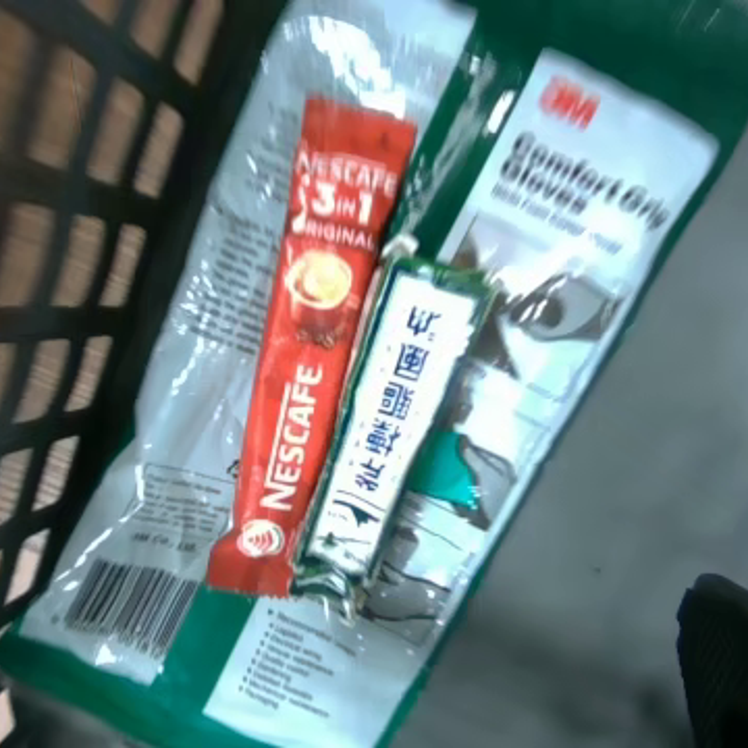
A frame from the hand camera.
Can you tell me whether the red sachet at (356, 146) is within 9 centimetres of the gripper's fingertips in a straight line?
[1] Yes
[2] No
2

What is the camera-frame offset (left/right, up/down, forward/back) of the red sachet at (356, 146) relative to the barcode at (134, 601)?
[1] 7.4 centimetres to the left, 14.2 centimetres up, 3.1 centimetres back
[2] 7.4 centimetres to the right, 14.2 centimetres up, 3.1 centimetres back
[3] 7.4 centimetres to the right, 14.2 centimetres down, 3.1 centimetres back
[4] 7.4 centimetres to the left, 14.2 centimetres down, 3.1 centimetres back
2

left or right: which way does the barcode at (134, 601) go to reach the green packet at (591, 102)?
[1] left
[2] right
2

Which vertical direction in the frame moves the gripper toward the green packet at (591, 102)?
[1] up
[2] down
1

